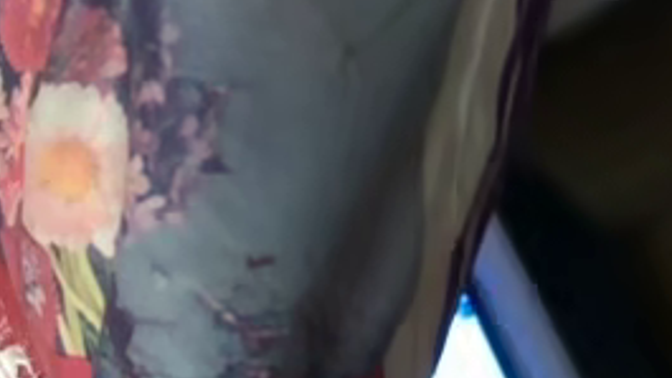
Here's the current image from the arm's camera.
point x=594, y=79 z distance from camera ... 10.7 inches
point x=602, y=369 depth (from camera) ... 7.9 inches
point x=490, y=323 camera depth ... 7.3 inches
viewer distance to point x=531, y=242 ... 8.2 inches
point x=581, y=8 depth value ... 10.9 inches
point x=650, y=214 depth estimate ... 9.7 inches
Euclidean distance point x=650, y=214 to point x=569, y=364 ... 3.0 inches
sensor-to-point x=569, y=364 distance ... 7.4 inches
